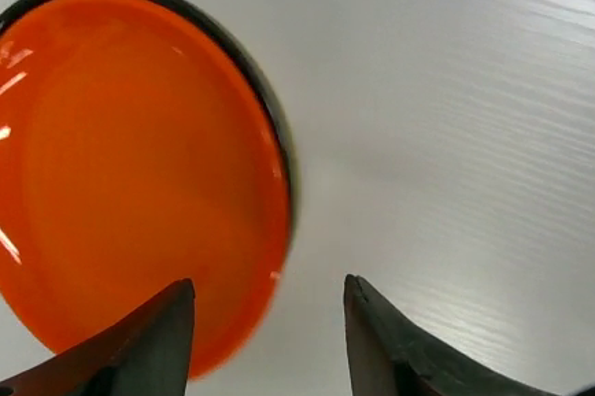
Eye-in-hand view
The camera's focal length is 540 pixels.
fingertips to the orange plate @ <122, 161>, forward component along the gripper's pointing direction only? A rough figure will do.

The orange plate @ <122, 161> is 0.09 metres ahead.

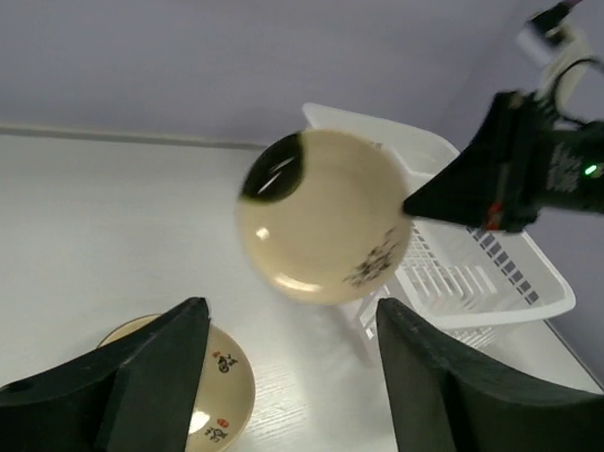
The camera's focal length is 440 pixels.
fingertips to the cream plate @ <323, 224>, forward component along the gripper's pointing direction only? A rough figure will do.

The cream plate @ <323, 224> is 0.18 metres ahead.

